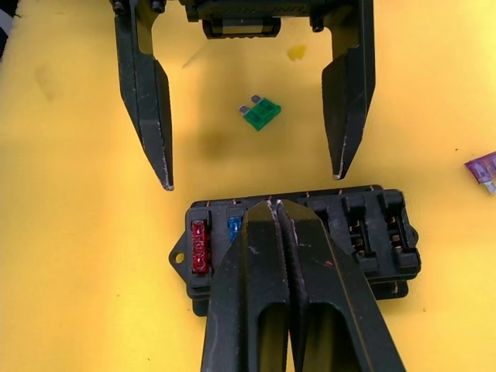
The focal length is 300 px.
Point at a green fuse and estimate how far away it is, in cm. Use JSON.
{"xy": [261, 113], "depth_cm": 16.9}
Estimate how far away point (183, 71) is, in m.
0.182
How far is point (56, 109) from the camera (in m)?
0.173
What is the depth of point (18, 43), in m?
0.191
